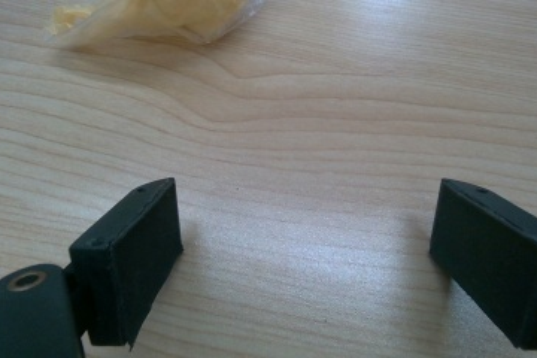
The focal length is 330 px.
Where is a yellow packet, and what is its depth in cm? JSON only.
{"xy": [155, 18], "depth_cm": 13.4}
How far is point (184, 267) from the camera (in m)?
0.101
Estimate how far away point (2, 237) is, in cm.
10.5
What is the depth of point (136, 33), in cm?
14.3
